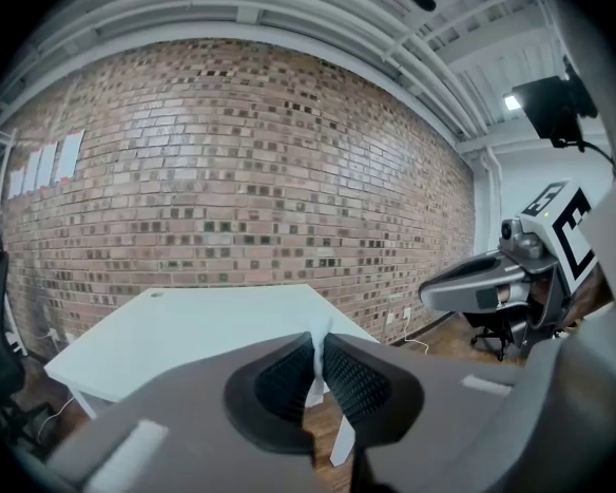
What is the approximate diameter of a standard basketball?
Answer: About 24 centimetres.
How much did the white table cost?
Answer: The photo cannot show that.
How far away from the viewer does the single tissue located at 319,332 sit?
Answer: Roughly 9.7 centimeters from the viewpoint.
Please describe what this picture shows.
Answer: A wide-angle view from a robotic gripper shows a white table in front of a brick wall, with another robotic arm or gripper at the right and exposed white pipes overhead.
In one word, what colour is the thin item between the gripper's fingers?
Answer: White
From this vantage point, how far off is the brick wall located at 242,174?
Answer: I'd estimate 70.4 centimeters.
